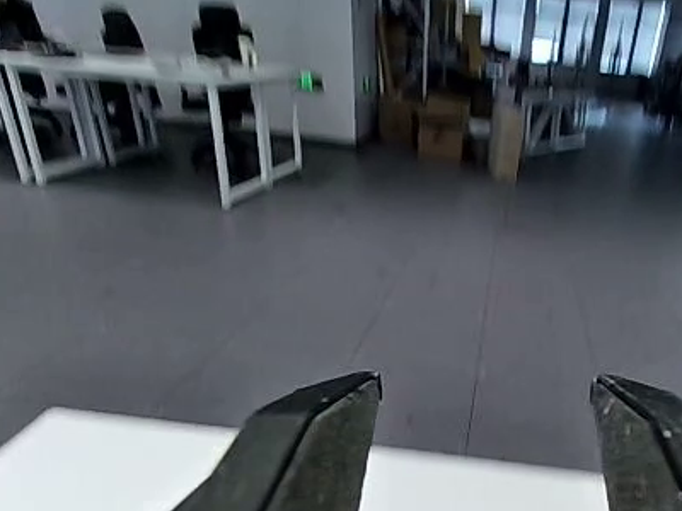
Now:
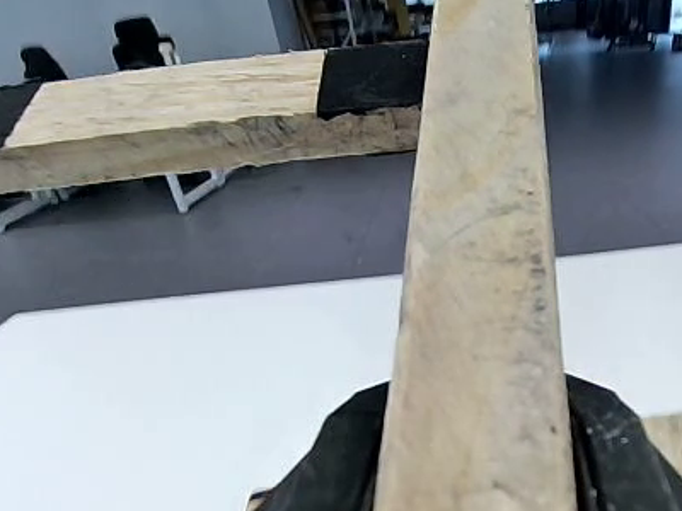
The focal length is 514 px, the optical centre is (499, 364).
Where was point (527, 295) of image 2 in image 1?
moved
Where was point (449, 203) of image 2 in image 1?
moved
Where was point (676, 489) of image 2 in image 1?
on the gripper
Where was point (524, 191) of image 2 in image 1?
moved
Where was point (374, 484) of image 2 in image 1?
on the gripper
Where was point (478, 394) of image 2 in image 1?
out of view
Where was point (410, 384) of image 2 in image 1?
moved
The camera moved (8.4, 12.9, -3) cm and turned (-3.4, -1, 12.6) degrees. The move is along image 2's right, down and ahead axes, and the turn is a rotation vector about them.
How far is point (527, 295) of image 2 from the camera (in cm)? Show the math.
Same point in image 1: it moved, so can't triangulate
Depth ≈ 7.1 cm
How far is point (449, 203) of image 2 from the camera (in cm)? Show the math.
Same point in image 1: it moved, so can't triangulate
Depth ≈ 8.2 cm
